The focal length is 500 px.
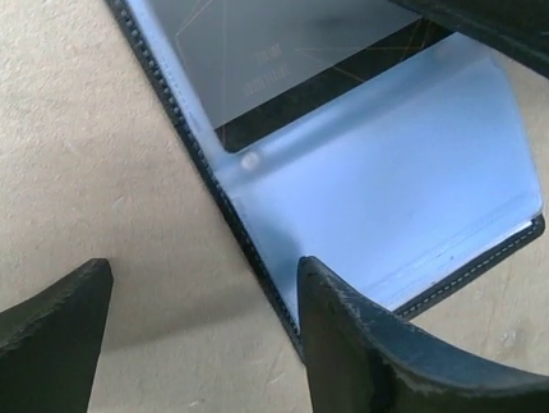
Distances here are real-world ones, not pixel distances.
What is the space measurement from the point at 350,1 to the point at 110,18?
7.0cm

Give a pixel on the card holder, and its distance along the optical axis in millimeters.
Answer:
(390, 193), 171 millimeters

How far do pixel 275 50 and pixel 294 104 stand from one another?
1.7 centimetres

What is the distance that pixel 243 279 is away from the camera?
6.51 inches

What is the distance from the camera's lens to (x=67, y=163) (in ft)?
0.450

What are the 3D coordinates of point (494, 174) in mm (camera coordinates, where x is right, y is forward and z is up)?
(79, 185, 12)

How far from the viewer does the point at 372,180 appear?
0.167 metres

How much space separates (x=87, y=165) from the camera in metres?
0.139

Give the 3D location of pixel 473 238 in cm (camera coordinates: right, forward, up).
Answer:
(7.2, 19.0, -1.2)

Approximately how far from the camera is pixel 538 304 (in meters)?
0.212

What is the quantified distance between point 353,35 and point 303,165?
4.2 cm

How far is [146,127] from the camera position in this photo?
0.466 ft

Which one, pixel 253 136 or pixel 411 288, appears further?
pixel 411 288

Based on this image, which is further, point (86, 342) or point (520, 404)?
point (86, 342)

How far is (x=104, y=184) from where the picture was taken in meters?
0.142

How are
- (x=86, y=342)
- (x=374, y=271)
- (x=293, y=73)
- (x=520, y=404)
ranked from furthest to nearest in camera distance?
(x=374, y=271) > (x=293, y=73) > (x=86, y=342) > (x=520, y=404)

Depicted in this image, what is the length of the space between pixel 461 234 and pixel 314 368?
92 mm

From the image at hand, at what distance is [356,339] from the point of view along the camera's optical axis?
8.8 cm
